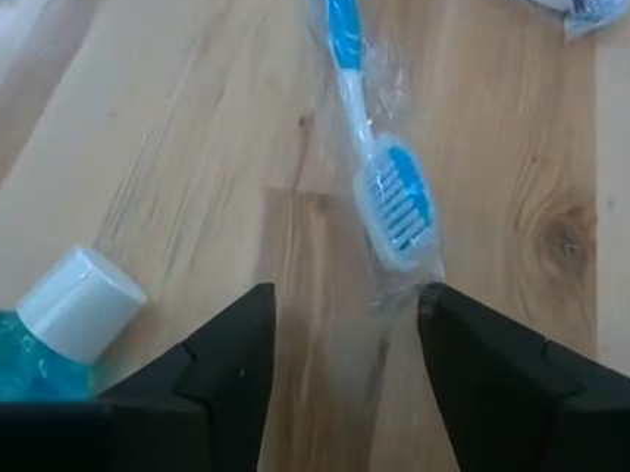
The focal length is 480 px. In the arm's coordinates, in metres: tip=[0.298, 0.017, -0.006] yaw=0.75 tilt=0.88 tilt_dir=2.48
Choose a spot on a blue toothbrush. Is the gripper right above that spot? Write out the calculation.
Blue toothbrush: at (398, 208)
Spot straight below the gripper: (356, 305)
Gap right in the picture ≈ 0.012 m
Gap up in the picture ≈ 0.017 m
Picture right, in the arm's axes = (cos(yaw), sin(yaw)) = (cos(0.75), sin(0.75)) = (0.732, 0.682)
Picture up, in the arm's axes = (-sin(yaw), cos(yaw)) = (-0.682, 0.732)
Move = gap right × picture right + gap up × picture up = 0.012 × (0.732, 0.682) + 0.017 × (-0.682, 0.732) = (-0.003, 0.021) m
Goal = tip + move = (0.298, 0.017) + (-0.003, 0.021) = (0.295, 0.038) m
Distance to move = √((-0.003)² + 0.021²) = 0.021 m
Lined up (within 0.02 m)? 0.021 ≥ 0.02, so no
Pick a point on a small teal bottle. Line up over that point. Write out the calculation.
Small teal bottle: at (11, 347)
Spot straight below the gripper: (356, 305)
Gap right in the picture ≈ -0.075 m
Gap up in the picture ≈ -0.012 m
Picture right, in the arm's axes = (cos(yaw), sin(yaw)) = (cos(0.75), sin(0.75)) = (0.732, 0.682)
Picture up, in the arm's axes = (-sin(yaw), cos(yaw)) = (-0.682, 0.732)
Move = gap right × picture right + gap up × picture up = -0.075 × (0.732, 0.682) + (-0.012) × (-0.682, 0.732) = (-0.047, -0.060) m
Goal = tip + move = (0.298, 0.017) + (-0.047, -0.060) = (0.251, -0.043) m
Distance to move = √((-0.047)² + (-0.060)²) = 0.076 m
Lined up to begin with (within 0.02 m)? 0.076 ≥ 0.02, so no
